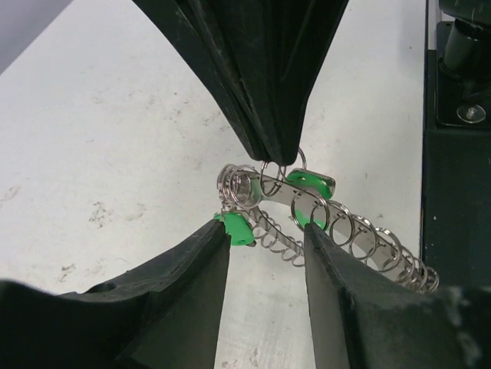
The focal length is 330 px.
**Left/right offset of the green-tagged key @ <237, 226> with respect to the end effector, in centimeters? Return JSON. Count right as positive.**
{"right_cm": -1.3}

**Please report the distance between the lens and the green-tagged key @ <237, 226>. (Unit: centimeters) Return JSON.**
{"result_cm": 15.6}

